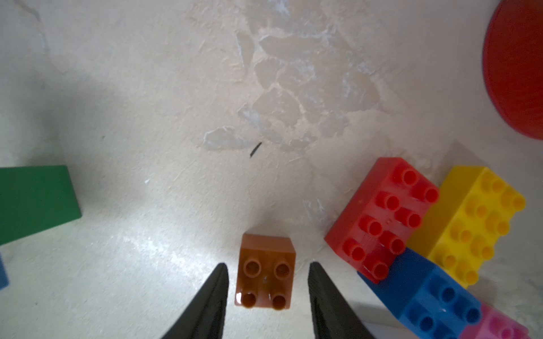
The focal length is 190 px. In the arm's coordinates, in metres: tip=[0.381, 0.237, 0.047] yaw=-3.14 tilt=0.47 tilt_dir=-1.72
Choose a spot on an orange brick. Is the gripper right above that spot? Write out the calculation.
Orange brick: at (264, 272)
Where the gripper would land: (268, 268)
Offset right in the picture ≈ -0.002 m
Offset up in the picture ≈ -0.002 m
Picture right, in the arm's axes = (cos(yaw), sin(yaw)) = (cos(-3.14), sin(-3.14)) = (-1.000, -0.002)
Picture up, in the arm's axes = (-sin(yaw), cos(yaw)) = (0.002, -1.000)
Move = offset right · picture right + offset up · picture up = -0.002 · (-1.000, -0.002) + (-0.002) · (0.002, -1.000) = (0.002, 0.002) m
Goal = tip + move = (0.381, 0.237) + (0.002, 0.002) = (0.383, 0.239) m
Length of the move = √(0.002² + 0.002²) = 0.003 m
Lined up (within 0.02 m)? 0.003 < 0.02, so yes
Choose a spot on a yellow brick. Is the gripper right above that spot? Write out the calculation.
Yellow brick: at (476, 223)
Where the gripper would land: (268, 268)
Offset right in the picture ≈ 0.124 m
Offset up in the picture ≈ 0.021 m
Picture right, in the arm's axes = (cos(yaw), sin(yaw)) = (cos(-3.14), sin(-3.14)) = (-1.000, -0.002)
Picture up, in the arm's axes = (-sin(yaw), cos(yaw)) = (0.002, -1.000)
Move = offset right · picture right + offset up · picture up = 0.124 · (-1.000, -0.002) + 0.021 · (0.002, -1.000) = (-0.124, -0.021) m
Goal = tip + move = (0.381, 0.237) + (-0.124, -0.021) = (0.257, 0.216) m
Length of the move = √((-0.124)² + (-0.021)²) = 0.126 m
Lined up (within 0.02 m)? 0.126 ≥ 0.02, so no
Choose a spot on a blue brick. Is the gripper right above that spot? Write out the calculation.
Blue brick: at (426, 290)
Where the gripper would land: (268, 268)
Offset right in the picture ≈ 0.076 m
Offset up in the picture ≈ -0.005 m
Picture right, in the arm's axes = (cos(yaw), sin(yaw)) = (cos(-3.14), sin(-3.14)) = (-1.000, -0.002)
Picture up, in the arm's axes = (-sin(yaw), cos(yaw)) = (0.002, -1.000)
Move = offset right · picture right + offset up · picture up = 0.076 · (-1.000, -0.002) + (-0.005) · (0.002, -1.000) = (-0.076, 0.005) m
Goal = tip + move = (0.381, 0.237) + (-0.076, 0.005) = (0.305, 0.242) m
Length of the move = √((-0.076)² + 0.005²) = 0.076 m
Lined up (within 0.02 m)? 0.076 ≥ 0.02, so no
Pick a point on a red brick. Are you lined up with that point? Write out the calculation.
Red brick: at (382, 217)
Where the gripper would land: (268, 268)
Offset right in the picture ≈ 0.067 m
Offset up in the picture ≈ 0.024 m
Picture right, in the arm's axes = (cos(yaw), sin(yaw)) = (cos(-3.14), sin(-3.14)) = (-1.000, -0.002)
Picture up, in the arm's axes = (-sin(yaw), cos(yaw)) = (0.002, -1.000)
Move = offset right · picture right + offset up · picture up = 0.067 · (-1.000, -0.002) + 0.024 · (0.002, -1.000) = (-0.067, -0.024) m
Goal = tip + move = (0.381, 0.237) + (-0.067, -0.024) = (0.314, 0.213) m
Length of the move = √((-0.067)² + (-0.024)²) = 0.071 m
Lined up (within 0.02 m)? 0.071 ≥ 0.02, so no
